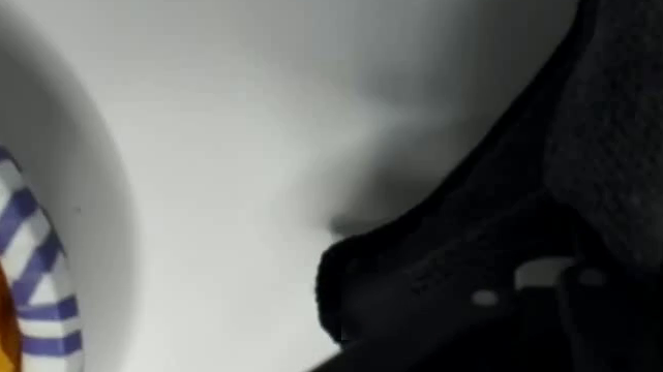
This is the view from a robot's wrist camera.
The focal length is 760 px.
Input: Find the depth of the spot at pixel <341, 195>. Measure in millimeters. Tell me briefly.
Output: 201mm or so.
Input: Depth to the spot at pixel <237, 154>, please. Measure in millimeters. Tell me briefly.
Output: Close to 200mm.
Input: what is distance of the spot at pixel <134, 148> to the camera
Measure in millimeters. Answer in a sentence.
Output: I'd estimate 202mm.
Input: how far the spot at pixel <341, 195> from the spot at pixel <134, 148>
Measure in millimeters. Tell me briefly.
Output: About 53mm apart.
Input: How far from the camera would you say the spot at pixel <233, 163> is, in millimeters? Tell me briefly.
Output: 201mm from the camera.
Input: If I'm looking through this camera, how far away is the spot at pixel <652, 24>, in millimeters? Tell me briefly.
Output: 131mm or so.
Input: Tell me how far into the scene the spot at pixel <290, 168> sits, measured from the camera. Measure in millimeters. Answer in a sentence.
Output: It's about 200mm away.
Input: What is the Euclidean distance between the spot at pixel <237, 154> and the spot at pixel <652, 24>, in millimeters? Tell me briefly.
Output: Around 109mm.
